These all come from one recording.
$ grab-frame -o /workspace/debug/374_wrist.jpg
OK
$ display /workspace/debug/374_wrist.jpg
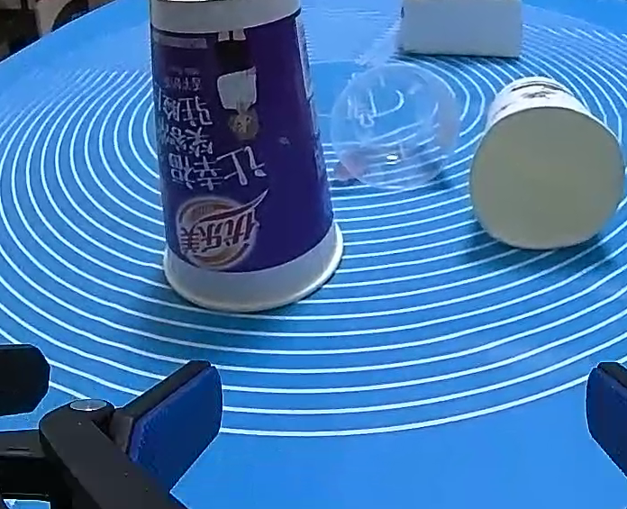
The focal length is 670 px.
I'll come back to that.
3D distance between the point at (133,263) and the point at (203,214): 6.9 cm.
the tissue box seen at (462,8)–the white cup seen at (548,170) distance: 23.8 cm.
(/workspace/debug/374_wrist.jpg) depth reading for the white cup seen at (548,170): 26.8 cm.
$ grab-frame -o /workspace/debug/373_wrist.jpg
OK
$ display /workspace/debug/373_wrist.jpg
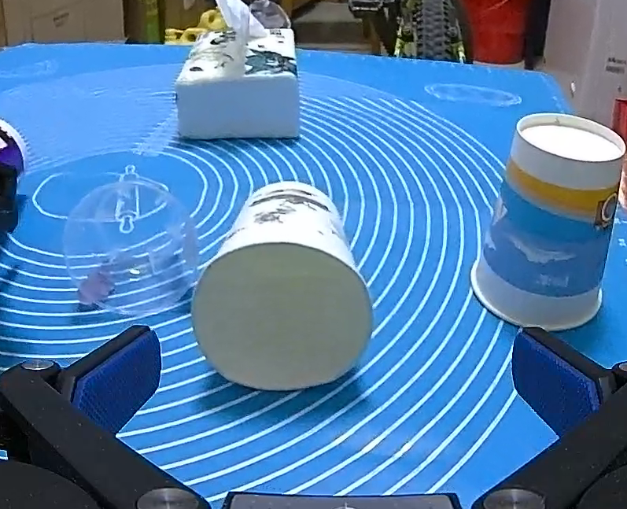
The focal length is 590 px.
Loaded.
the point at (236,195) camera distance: 36.1 cm.
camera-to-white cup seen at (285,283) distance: 20.8 cm.
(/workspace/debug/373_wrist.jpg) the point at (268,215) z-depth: 22.9 cm.
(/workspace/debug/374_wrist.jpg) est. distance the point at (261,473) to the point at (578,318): 13.7 cm.
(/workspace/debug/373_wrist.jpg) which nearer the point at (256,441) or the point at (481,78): The point at (256,441).
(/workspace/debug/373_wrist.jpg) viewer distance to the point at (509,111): 48.5 cm.
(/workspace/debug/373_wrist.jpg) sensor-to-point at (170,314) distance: 27.1 cm.
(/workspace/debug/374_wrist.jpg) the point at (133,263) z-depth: 30.5 cm.
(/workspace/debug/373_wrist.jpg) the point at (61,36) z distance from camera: 111.0 cm.
